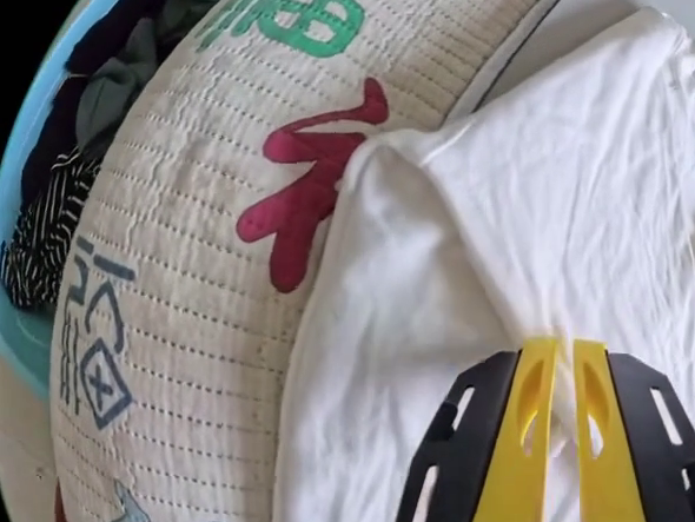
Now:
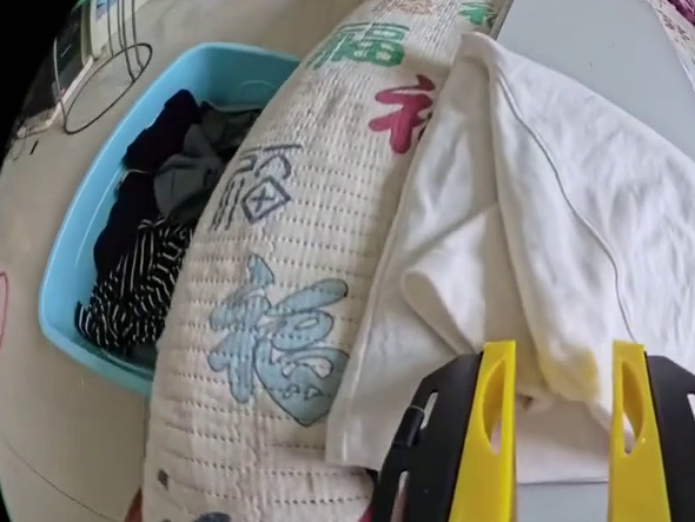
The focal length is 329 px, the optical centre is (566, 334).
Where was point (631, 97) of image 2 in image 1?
[677, 164]
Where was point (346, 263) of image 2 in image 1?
[221, 496]
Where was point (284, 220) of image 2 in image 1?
[133, 429]
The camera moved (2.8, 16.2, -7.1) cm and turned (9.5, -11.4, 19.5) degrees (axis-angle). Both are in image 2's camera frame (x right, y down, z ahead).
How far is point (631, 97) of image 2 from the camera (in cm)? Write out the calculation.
Match in image 1: (677, 164)
Lens distortion: too large to triangulate
Depth ≈ 38.3 cm
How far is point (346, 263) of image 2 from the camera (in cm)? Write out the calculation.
Match in image 1: (221, 496)
Lens distortion: too large to triangulate
Depth ≈ 15.8 cm
